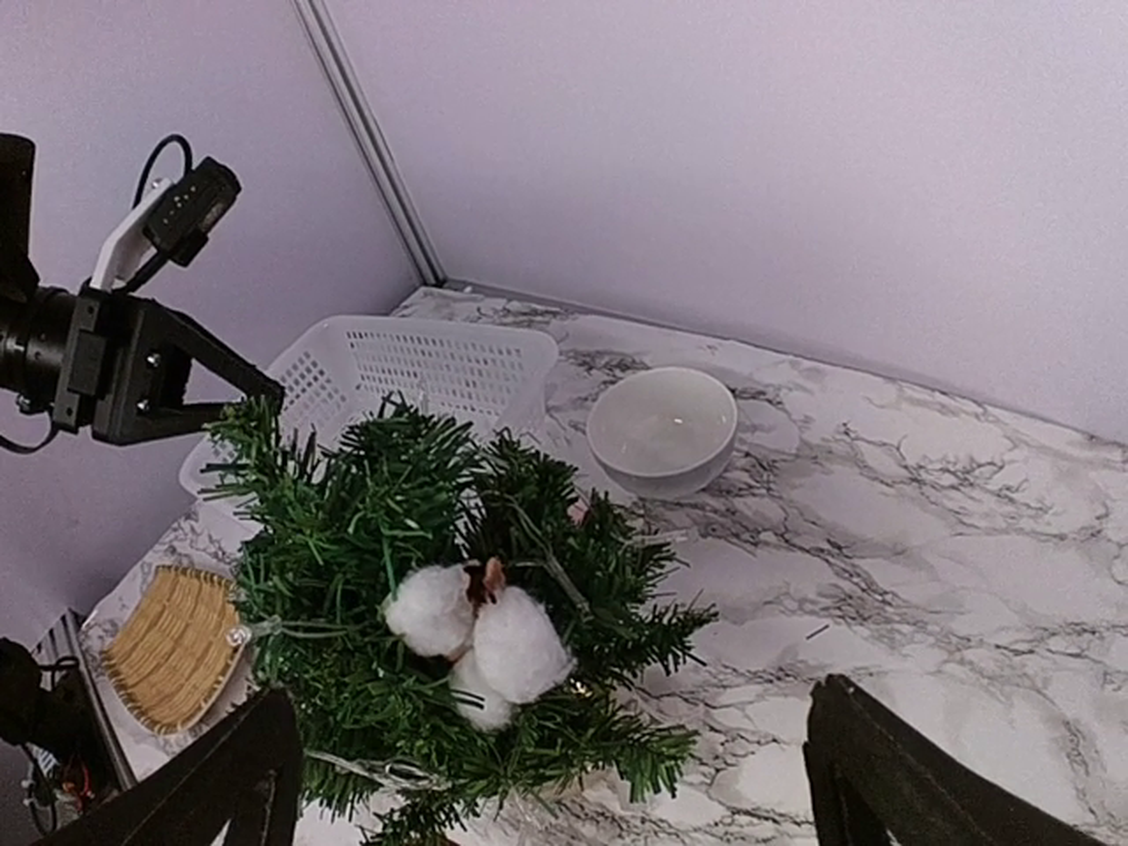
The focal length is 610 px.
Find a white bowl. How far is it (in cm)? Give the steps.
Position in the image: (660, 427)
Edges: (587, 432), (735, 432)
Size in the image = 735 - 587 = 148 px
Actual size ≈ 11.6 cm
Depth = focal length * actual size / size in the image = 610 * 11.6 / 148 = 47.8 cm
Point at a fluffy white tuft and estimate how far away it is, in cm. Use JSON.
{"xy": [487, 712], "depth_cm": 17.1}
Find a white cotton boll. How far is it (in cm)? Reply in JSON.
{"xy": [522, 656], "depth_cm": 16.4}
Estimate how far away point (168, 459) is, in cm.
69.6
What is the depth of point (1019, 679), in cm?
28.6
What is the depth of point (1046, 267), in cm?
33.8
